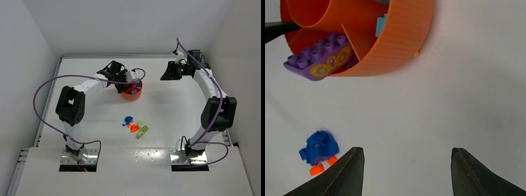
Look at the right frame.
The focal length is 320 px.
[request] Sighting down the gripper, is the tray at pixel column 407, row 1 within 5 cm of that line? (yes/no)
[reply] yes
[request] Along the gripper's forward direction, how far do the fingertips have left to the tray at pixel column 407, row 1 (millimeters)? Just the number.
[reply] 178
